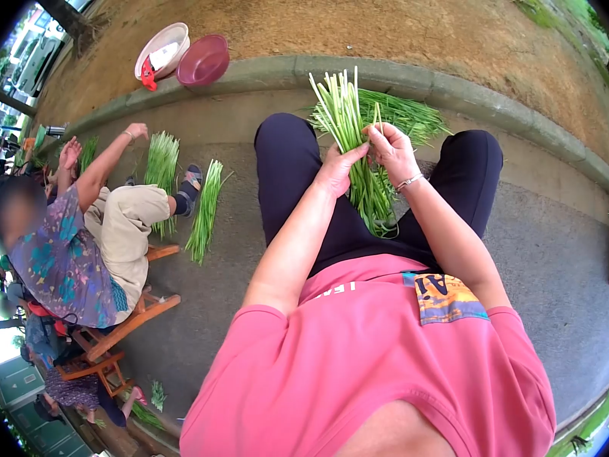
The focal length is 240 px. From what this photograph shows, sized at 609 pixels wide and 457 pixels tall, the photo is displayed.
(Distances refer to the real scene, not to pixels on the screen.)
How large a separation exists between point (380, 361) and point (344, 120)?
34.2 cm

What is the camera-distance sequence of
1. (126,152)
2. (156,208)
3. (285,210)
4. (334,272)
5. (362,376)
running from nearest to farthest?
(362,376) < (334,272) < (285,210) < (156,208) < (126,152)

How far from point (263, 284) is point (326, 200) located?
169 mm

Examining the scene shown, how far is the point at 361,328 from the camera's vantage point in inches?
8.53

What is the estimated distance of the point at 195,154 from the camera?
38.30 inches

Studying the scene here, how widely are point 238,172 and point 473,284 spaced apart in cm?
89.4

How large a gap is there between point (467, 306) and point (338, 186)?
275 mm

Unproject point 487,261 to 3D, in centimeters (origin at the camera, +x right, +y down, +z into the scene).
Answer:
(27.2, 4.9, 26.9)

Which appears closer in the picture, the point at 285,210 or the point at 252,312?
the point at 252,312

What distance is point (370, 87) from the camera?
721 mm

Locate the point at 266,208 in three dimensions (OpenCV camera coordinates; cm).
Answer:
(-7.4, -3.8, 45.4)

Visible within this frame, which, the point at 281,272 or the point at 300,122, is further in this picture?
the point at 300,122

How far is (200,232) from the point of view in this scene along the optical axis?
938 millimetres

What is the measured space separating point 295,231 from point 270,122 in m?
0.242

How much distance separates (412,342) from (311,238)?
0.222 metres

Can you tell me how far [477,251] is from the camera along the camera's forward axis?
0.274 meters

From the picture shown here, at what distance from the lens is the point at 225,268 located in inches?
37.14

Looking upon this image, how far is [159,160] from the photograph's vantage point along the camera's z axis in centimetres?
94.8

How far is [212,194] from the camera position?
3.008 ft

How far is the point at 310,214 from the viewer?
1.210 ft

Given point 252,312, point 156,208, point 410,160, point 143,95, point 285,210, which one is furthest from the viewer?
point 143,95

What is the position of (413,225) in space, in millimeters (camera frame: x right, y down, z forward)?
(205, -6, 409)

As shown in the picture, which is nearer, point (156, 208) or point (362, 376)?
point (362, 376)
